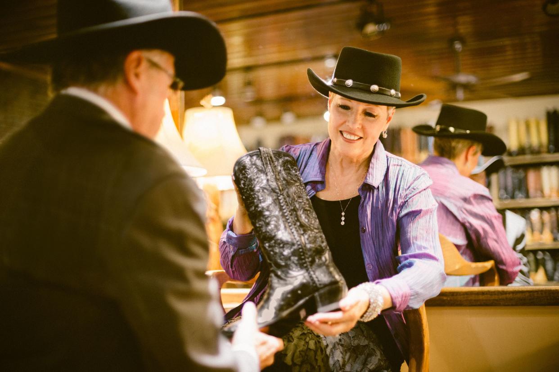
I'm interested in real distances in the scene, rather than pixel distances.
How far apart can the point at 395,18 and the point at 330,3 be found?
74 centimetres

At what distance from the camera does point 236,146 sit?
8.59ft

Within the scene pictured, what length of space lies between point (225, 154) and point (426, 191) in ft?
4.32

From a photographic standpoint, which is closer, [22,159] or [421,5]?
[22,159]

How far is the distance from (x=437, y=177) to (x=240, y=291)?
1.38m

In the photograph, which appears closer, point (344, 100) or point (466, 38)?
point (344, 100)

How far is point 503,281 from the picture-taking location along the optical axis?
2.48 metres

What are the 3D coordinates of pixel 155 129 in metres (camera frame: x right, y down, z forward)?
(-0.26, -0.12, 0.93)

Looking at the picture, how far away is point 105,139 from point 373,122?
3.36 feet

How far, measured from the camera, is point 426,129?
3.16m

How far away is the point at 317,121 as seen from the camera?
7.85 m

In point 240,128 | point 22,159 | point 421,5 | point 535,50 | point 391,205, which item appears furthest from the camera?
point 240,128

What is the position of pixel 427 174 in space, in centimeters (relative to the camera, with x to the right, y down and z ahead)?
(54, -4, 161)

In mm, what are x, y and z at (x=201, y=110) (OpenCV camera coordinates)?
(-460, -444, 2619)

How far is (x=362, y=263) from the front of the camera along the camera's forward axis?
5.10 ft

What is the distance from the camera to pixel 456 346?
1.88 m

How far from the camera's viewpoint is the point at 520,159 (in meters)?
5.78

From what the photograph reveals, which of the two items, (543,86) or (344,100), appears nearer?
(344,100)

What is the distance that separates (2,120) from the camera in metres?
5.41

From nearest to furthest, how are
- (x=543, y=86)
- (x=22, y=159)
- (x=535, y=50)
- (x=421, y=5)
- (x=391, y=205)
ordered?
(x=22, y=159) → (x=391, y=205) → (x=421, y=5) → (x=535, y=50) → (x=543, y=86)

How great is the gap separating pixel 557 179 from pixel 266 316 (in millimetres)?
5701

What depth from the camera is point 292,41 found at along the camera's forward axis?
4.98 m

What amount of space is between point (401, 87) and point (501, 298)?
5092 millimetres
